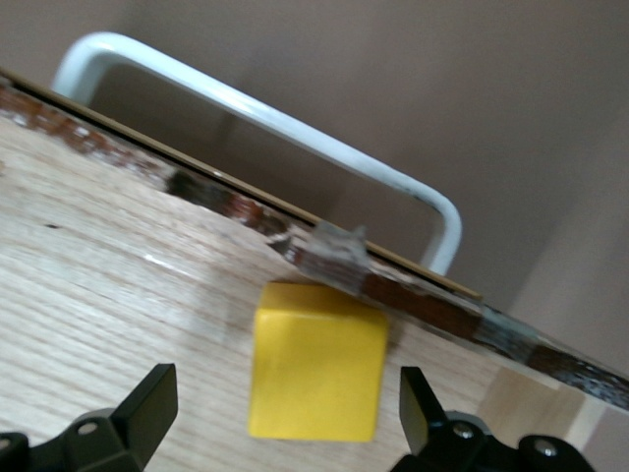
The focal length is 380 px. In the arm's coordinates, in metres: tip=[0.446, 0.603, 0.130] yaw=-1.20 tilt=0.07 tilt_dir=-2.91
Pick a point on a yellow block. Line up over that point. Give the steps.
Yellow block: pixel (316, 361)
Spot straight below the gripper: (291, 376)
Gap right in the image ~ 0.011 m
Gap up in the image ~ 0.011 m
Image right, in the arm's axes = (cos(yaw), sin(yaw)) = (cos(-1.20), sin(-1.20)) = (0.362, -0.932)
Image up, in the arm's axes = (-sin(yaw), cos(yaw)) = (0.932, 0.362)
Move = gap right * image right + gap up * image up = 0.011 * (0.362, -0.932) + 0.011 * (0.932, 0.362) = (0.014, -0.006) m
Target = tip + move = (0.446, 0.603) + (0.014, -0.006) = (0.460, 0.597) m
Length of the move = sqrt(0.014**2 + (-0.006)**2) = 0.015 m
Already lined up (within 0.02 m)? 0.015 < 0.02, so yes
